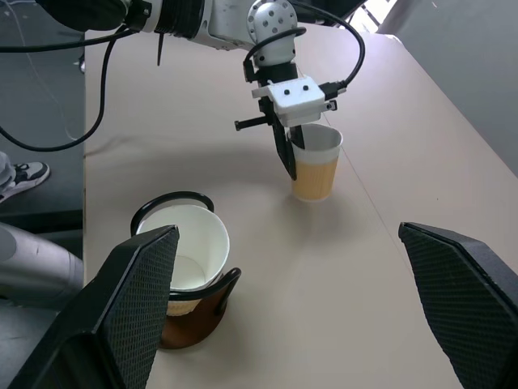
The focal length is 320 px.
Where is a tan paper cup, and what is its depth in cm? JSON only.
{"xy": [317, 160], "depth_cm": 39.1}
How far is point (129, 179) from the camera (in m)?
0.401
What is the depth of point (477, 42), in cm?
93.9
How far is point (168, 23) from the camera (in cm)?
32.9
